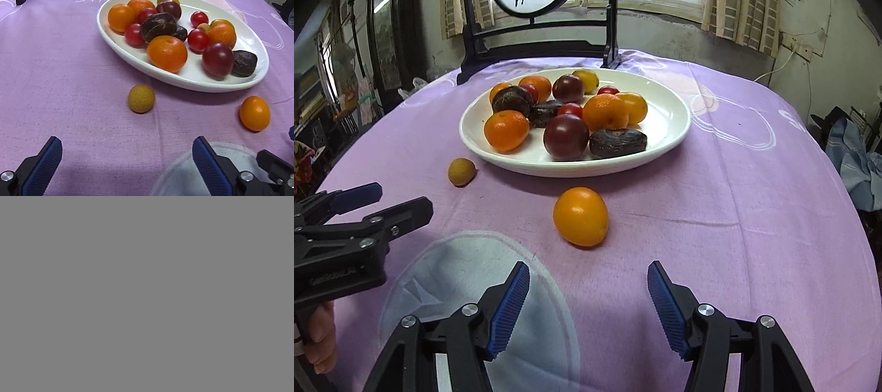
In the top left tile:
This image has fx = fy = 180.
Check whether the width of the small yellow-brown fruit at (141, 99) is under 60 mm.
yep
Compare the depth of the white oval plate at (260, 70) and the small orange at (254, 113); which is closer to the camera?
small orange
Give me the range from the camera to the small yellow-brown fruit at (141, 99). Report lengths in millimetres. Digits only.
161
